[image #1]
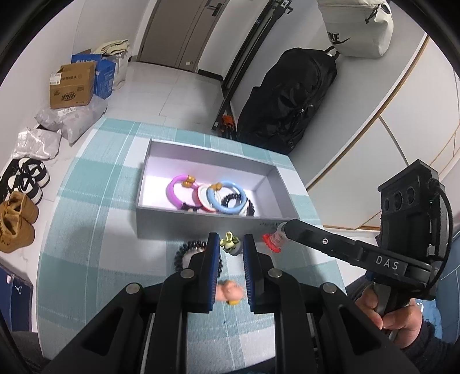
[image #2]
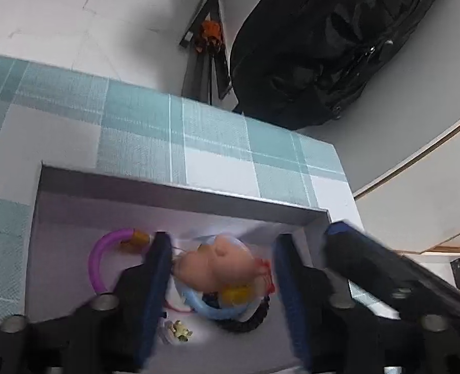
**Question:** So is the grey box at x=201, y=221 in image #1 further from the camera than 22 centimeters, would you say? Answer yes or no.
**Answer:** no

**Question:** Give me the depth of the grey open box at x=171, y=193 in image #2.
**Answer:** about 15.1 centimeters

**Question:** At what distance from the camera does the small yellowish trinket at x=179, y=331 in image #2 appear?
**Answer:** about 16.8 centimeters

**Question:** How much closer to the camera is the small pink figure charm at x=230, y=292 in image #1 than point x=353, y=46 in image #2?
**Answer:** 23.7 centimeters

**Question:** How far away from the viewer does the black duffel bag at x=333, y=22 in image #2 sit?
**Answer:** about 37.8 centimeters

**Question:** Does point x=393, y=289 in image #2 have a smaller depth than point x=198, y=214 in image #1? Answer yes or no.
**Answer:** yes

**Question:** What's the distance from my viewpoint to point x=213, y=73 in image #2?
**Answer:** about 97.8 centimeters

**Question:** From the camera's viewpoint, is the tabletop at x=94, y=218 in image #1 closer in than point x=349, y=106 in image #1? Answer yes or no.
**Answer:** yes

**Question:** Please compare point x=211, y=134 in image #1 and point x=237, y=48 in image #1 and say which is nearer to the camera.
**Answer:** point x=211, y=134 in image #1

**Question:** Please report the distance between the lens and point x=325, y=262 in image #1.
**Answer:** about 24.8 centimeters

